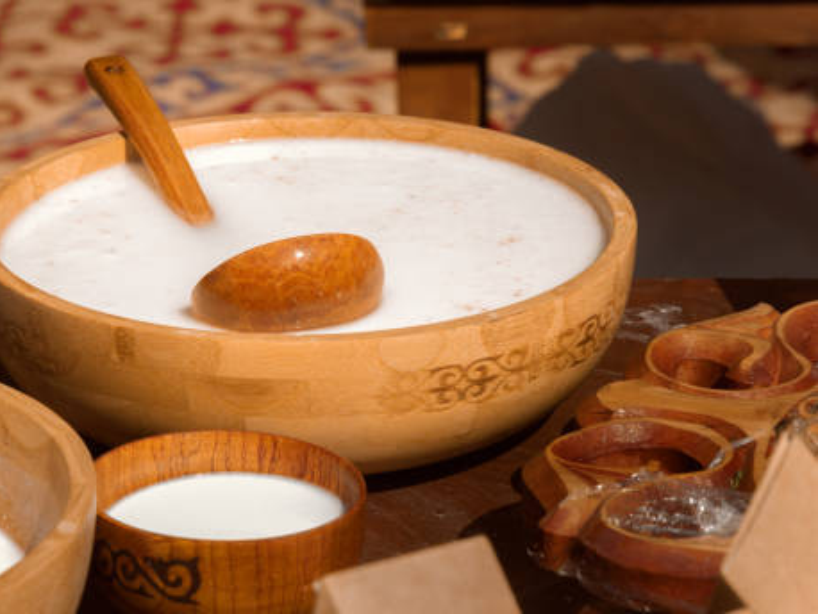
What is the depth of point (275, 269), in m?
1.64
